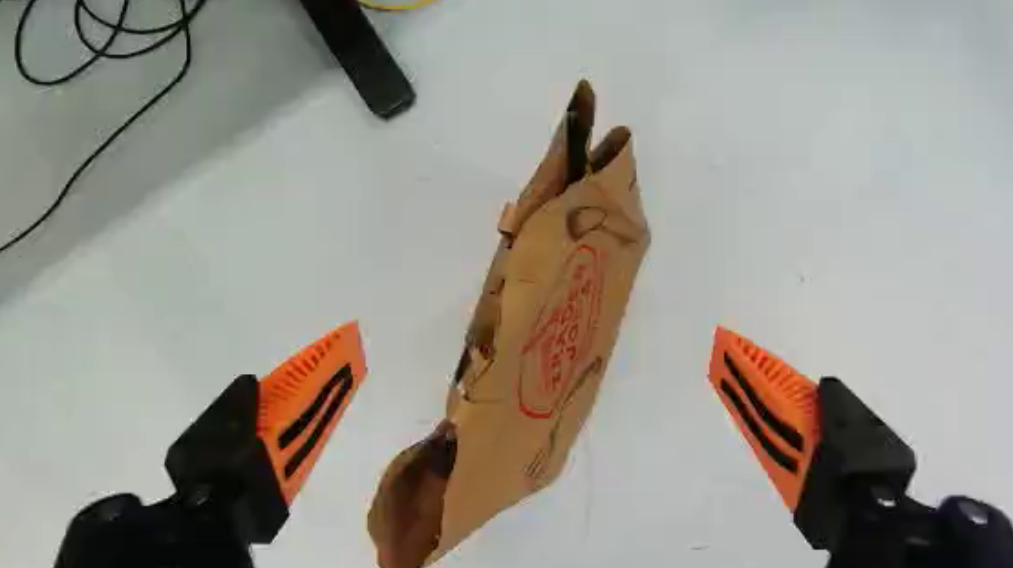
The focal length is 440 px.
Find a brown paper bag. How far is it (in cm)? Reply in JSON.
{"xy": [542, 336], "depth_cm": 39.2}
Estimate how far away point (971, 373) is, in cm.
61.6
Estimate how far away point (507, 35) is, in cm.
65.8
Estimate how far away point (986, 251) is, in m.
0.631
